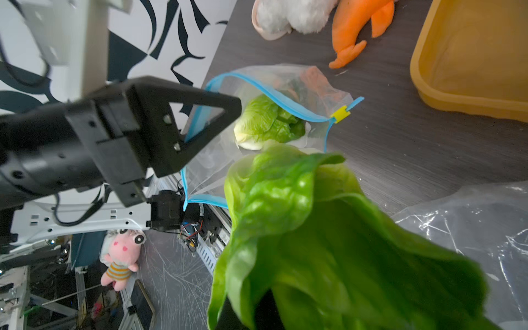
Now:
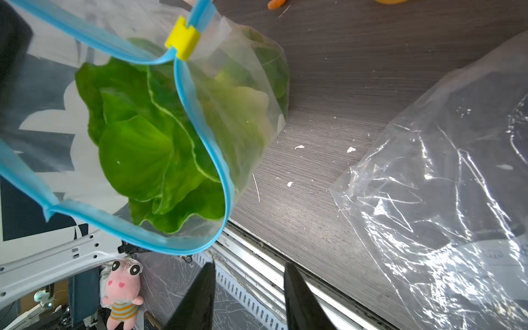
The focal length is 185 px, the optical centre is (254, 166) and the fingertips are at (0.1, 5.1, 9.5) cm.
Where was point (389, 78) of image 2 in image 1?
[416, 166]
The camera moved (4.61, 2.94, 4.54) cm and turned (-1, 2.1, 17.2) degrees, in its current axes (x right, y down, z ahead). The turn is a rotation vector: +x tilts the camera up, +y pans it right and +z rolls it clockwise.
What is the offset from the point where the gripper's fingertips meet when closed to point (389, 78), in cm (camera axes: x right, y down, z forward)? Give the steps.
Match in image 1: (416, 166)
Lens distortion: small, but non-square pixels can throw off triangulation
Depth by eye: about 23.0 cm
Right of the camera: about 16.9 cm
Down from the camera: about -10.2 cm
From the fingertips = (right, down, depth) - fingertips = (16.9, -10.2, 23.0) - (0.1, 5.1, 9.5) = (16.8, -15.3, 13.5) cm
Would closing now pinch that exact spot? no
